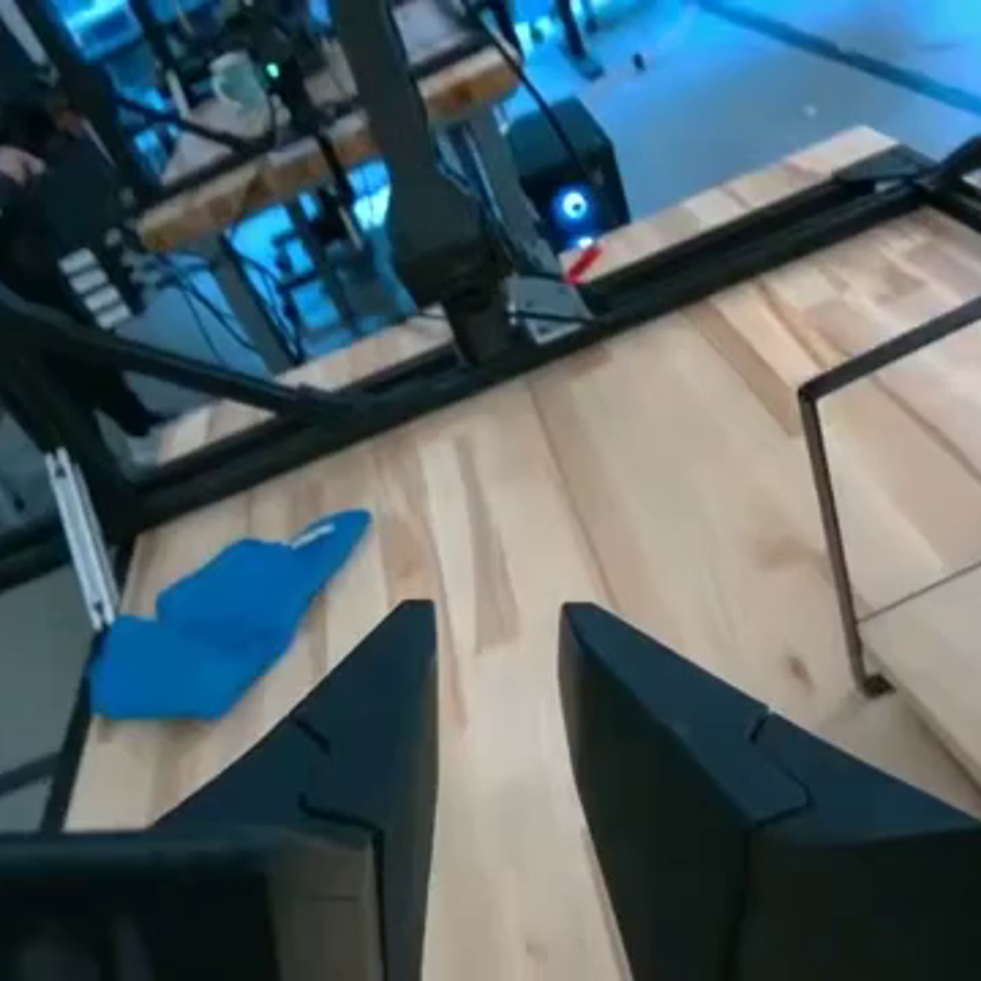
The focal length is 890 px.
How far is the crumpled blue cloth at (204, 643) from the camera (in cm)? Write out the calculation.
Physical size ≈ 22.3 cm
Opposite edges: (95, 716), (364, 539)
Apparent size = sqrt((364 - 95)^2 + (716 - 539)^2) = 322 px
Depth = focal length * physical size / apparent size = 890 * 22.3 / 322 = 61.6 cm
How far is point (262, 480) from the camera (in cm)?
78.8
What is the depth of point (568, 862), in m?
0.414
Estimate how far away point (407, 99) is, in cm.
63.6
